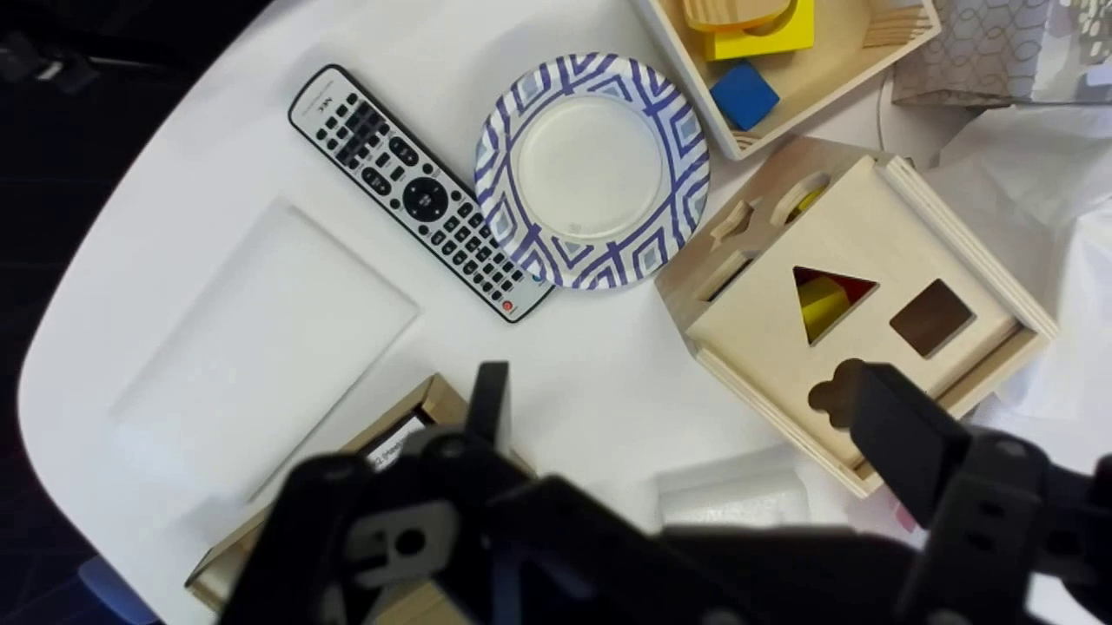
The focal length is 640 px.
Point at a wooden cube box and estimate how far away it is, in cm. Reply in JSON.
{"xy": [756, 334], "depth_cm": 33.4}
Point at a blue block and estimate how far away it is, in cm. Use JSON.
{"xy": [744, 93], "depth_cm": 40.1}
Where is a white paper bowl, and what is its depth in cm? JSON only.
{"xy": [592, 165], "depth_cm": 42.7}
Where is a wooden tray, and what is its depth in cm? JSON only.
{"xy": [895, 39], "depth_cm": 37.4}
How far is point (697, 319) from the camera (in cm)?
33.2
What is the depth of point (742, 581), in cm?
8.5
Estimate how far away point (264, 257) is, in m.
0.450
